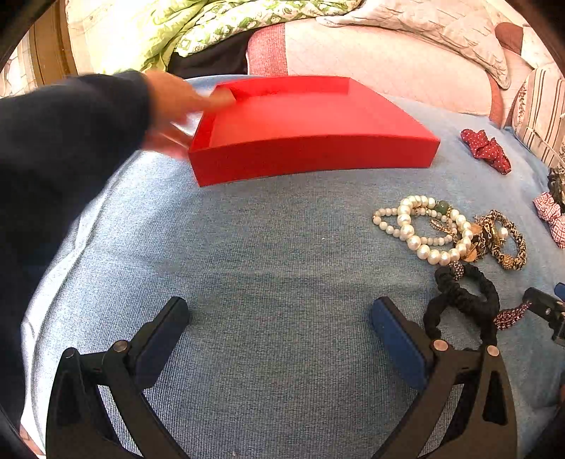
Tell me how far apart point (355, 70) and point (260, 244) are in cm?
49.4

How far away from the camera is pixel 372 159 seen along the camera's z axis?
17.4 cm

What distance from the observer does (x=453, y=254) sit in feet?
0.368

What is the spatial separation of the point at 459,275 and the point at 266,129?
0.232m

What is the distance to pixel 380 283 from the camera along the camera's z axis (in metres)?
0.114

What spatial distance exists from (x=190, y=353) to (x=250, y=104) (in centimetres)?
31.9

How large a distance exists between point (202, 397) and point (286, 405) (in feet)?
0.132

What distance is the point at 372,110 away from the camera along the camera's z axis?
26.0cm

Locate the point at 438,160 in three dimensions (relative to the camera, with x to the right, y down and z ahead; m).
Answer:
(0.187, -0.089, 0.198)

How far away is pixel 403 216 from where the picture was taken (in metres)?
0.130

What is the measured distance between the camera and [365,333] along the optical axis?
0.097 meters

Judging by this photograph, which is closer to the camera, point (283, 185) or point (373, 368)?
point (373, 368)

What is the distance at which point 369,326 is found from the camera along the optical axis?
0.099 m

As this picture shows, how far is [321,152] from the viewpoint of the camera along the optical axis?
163 millimetres

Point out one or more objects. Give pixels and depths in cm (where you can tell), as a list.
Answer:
- red box [310, 141]: 15.3 cm
- red tray [303, 120]: 23.9 cm
- green quilt [148, 32]
- pearls [420, 229]: 13.8 cm

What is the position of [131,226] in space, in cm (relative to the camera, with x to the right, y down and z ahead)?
(-12.2, -0.7, 14.6)

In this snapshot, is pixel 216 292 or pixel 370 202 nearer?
pixel 216 292

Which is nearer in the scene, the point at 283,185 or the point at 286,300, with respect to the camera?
the point at 286,300
